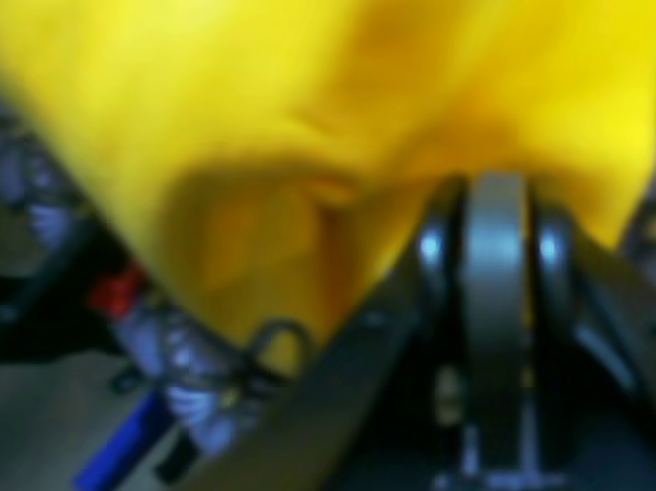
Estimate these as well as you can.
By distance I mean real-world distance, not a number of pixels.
Please determine how far apart pixel [625, 400] and pixel [159, 123] are. 86 mm
Please determine how far apart pixel [417, 401] and pixel [380, 386] are. 14 mm
Please determine how far apart pixel [643, 353] and pixel [507, 422] are. 28 mm
Checking: how far is pixel [643, 353] from my camera right now? 72 mm
What's the range from the camera to pixel [625, 400]? 72 mm
